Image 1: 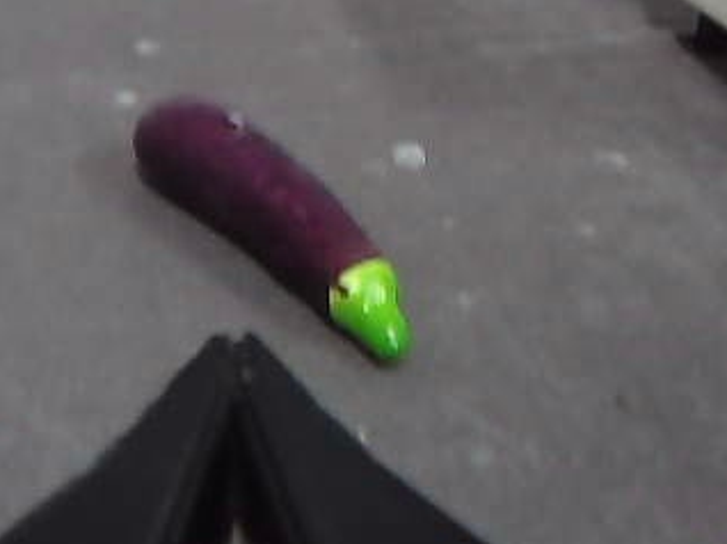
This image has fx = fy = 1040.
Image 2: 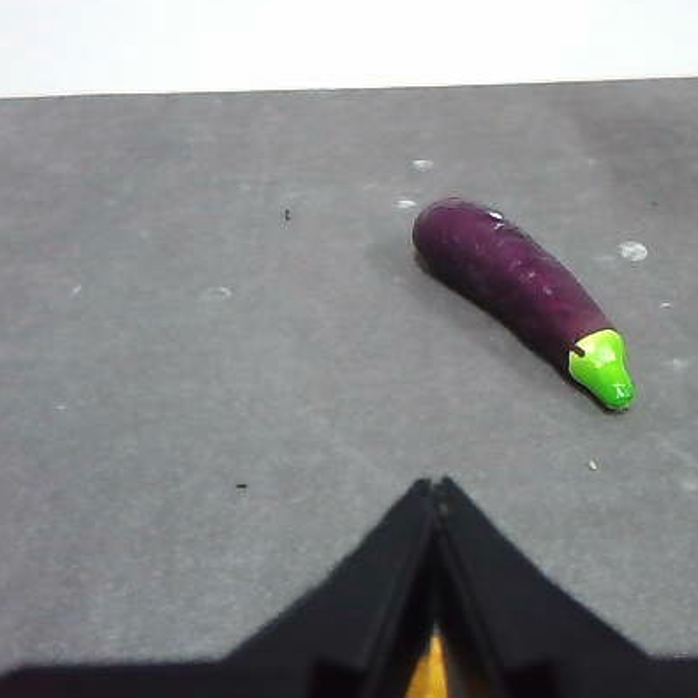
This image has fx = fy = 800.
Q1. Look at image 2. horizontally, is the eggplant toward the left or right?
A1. right

